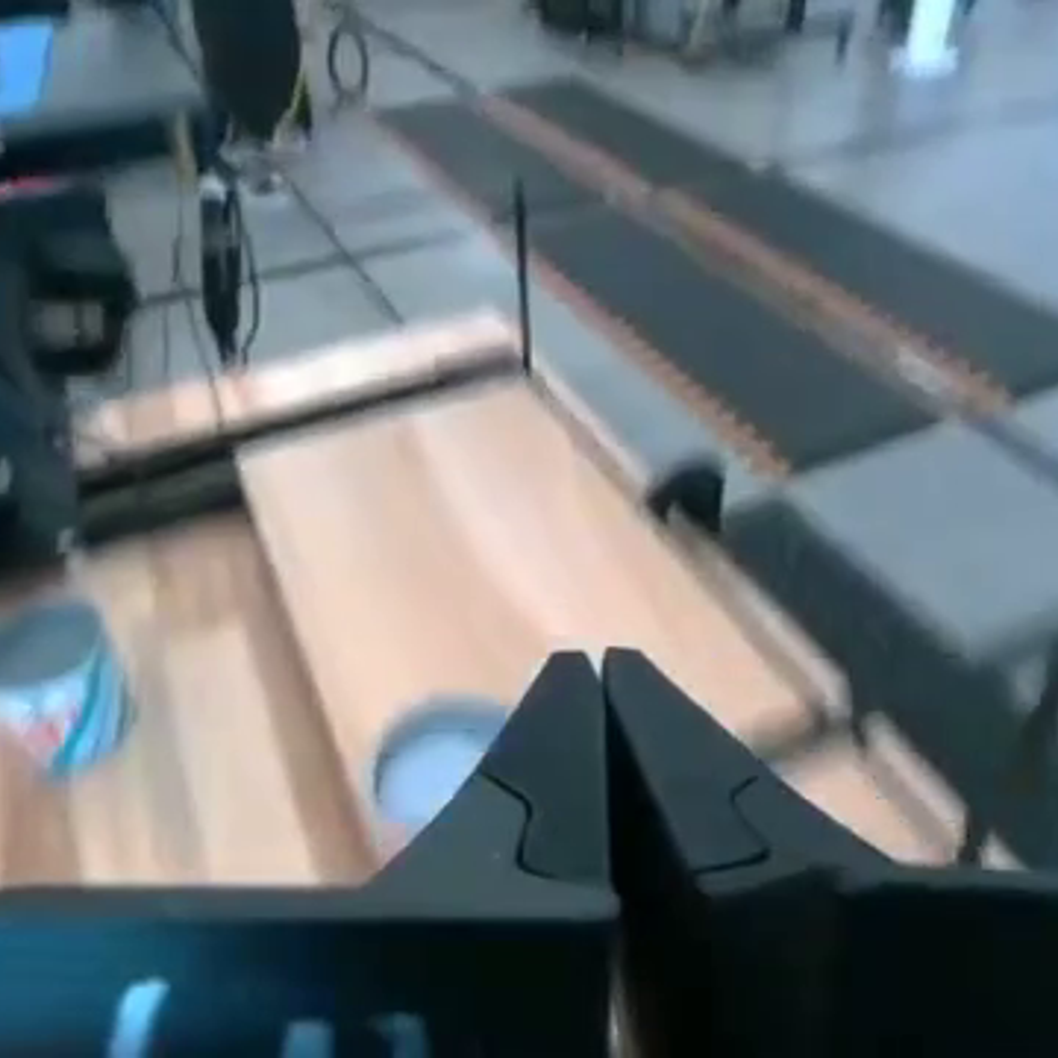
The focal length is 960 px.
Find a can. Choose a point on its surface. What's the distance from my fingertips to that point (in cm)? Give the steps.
Where the fingertips would meet: pixel (581, 698), depth ~ 10.9 cm
Can: pixel (48, 674), depth ~ 44.5 cm
Forward = object depth - fingertip depth = 44.5 - 10.9 = 33.6 cm
Right of the fingertips ~ -21.7 cm
Down from the fingertips ~ 4.6 cm
Distance = sqrt(forward**2 + right**2 + down**2) = sqrt(33.6**2 + (-21.7)**2 + 4.6**2) = 40.3 cm
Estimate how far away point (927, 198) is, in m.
3.230
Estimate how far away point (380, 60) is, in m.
4.987
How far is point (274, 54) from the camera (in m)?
3.600
